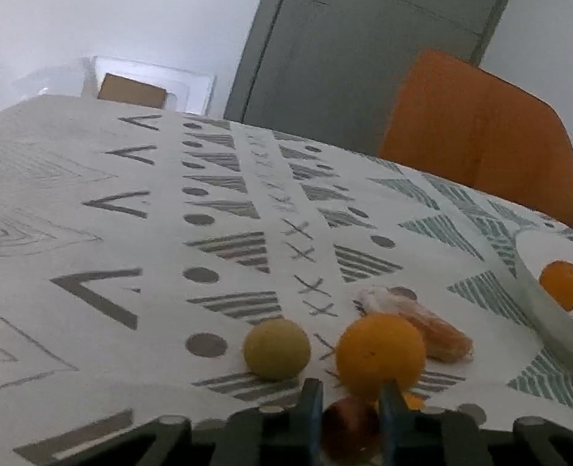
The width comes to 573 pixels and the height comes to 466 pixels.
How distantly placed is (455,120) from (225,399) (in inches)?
28.22

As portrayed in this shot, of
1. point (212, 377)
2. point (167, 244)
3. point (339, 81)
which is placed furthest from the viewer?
point (339, 81)

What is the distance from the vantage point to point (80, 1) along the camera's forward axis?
1346 millimetres

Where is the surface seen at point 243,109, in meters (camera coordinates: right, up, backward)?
(-0.166, 0.456, -1.639)

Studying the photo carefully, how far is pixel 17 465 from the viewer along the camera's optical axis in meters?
0.12

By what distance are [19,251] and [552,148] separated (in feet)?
2.99

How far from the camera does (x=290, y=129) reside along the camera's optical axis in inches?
67.06

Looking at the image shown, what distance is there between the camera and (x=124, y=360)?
17.1cm

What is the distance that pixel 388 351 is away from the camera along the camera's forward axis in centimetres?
18.0

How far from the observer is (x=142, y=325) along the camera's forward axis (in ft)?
0.62

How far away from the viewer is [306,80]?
1.61m

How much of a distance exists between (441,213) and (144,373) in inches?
12.95

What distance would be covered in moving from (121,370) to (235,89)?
154.7 centimetres

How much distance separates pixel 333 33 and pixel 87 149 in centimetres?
141.2

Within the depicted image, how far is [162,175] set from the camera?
31.9cm

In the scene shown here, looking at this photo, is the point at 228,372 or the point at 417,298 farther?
the point at 417,298

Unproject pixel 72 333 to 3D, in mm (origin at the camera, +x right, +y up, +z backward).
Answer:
(-90, -39, -172)

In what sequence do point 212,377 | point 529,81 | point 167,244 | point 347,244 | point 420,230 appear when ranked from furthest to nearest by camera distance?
1. point 529,81
2. point 420,230
3. point 347,244
4. point 167,244
5. point 212,377

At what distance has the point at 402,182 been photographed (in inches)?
18.10

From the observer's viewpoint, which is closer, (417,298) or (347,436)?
(347,436)

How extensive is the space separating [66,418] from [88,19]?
5.349 ft

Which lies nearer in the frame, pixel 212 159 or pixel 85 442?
pixel 85 442

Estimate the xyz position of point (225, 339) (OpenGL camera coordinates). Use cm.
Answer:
(-2.8, -4.7, -20.0)
